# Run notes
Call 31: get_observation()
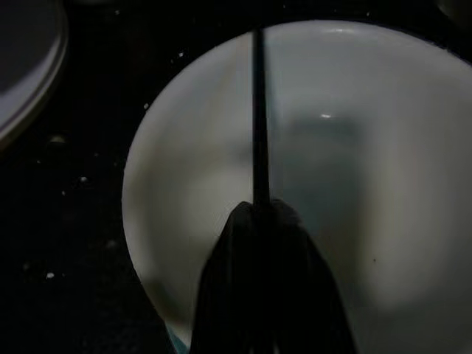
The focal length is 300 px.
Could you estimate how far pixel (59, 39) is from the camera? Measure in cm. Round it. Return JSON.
{"estimate_cm": 23}
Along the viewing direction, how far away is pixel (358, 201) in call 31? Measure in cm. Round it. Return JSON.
{"estimate_cm": 15}
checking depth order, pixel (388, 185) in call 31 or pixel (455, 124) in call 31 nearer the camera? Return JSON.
{"estimate": "pixel (455, 124) in call 31"}
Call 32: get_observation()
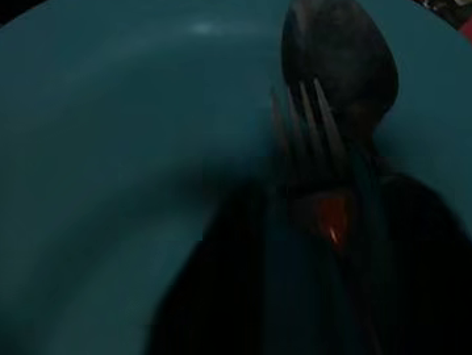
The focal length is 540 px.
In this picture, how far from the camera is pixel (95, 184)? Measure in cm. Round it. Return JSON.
{"estimate_cm": 18}
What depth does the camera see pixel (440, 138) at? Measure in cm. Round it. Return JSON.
{"estimate_cm": 18}
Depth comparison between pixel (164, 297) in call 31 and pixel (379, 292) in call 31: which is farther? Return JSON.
{"estimate": "pixel (379, 292) in call 31"}
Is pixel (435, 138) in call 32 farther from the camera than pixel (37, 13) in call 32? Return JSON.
{"estimate": false}
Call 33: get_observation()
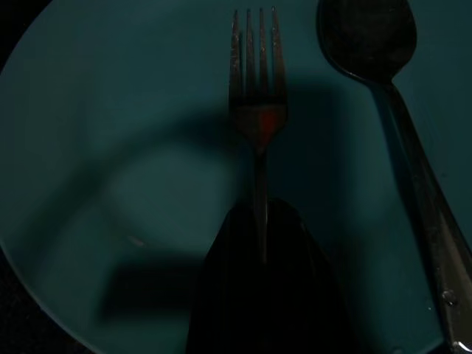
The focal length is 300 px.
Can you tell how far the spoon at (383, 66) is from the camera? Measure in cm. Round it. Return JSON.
{"estimate_cm": 12}
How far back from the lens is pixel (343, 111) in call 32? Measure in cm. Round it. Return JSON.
{"estimate_cm": 19}
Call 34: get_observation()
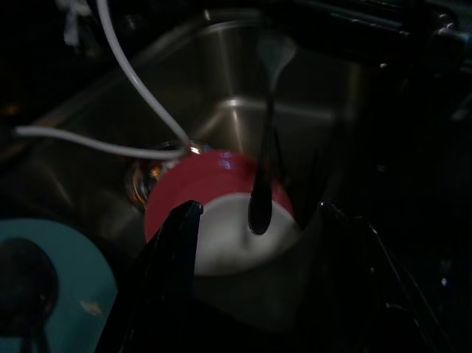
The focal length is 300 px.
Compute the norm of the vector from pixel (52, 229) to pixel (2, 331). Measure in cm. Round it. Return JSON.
{"estimate_cm": 7}
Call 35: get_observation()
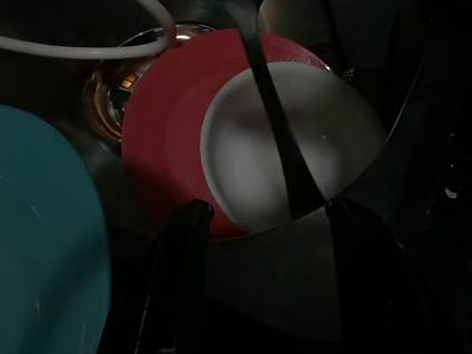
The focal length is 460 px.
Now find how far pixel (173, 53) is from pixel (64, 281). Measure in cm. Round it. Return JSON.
{"estimate_cm": 28}
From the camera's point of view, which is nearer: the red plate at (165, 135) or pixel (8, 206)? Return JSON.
{"estimate": "pixel (8, 206)"}
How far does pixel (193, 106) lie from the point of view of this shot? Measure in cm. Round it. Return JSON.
{"estimate_cm": 38}
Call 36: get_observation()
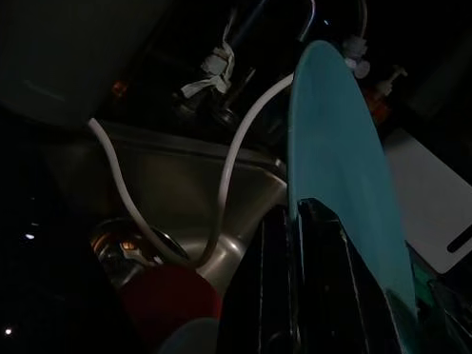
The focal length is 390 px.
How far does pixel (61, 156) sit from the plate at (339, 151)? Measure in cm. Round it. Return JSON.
{"estimate_cm": 31}
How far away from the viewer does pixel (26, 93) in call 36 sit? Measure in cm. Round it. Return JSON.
{"estimate_cm": 34}
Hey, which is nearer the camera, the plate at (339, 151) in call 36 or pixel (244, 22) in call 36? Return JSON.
{"estimate": "plate at (339, 151) in call 36"}
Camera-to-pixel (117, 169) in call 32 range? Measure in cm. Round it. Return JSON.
{"estimate_cm": 19}
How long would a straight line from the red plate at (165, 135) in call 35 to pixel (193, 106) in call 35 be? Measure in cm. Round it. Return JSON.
{"estimate_cm": 3}
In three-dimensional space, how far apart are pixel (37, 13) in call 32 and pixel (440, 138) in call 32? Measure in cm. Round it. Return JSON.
{"estimate_cm": 16}
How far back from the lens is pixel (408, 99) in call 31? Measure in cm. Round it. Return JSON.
{"estimate_cm": 14}
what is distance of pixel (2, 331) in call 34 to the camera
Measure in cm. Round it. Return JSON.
{"estimate_cm": 18}
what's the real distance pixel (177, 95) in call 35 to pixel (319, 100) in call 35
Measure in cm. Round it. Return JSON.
{"estimate_cm": 13}
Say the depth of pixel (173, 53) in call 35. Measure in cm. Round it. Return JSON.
{"estimate_cm": 39}
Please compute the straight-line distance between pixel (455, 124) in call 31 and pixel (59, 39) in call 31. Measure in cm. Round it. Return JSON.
{"estimate_cm": 27}
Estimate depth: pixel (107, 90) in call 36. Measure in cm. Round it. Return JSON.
{"estimate_cm": 38}
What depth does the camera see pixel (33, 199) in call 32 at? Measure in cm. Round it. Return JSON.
{"estimate_cm": 18}
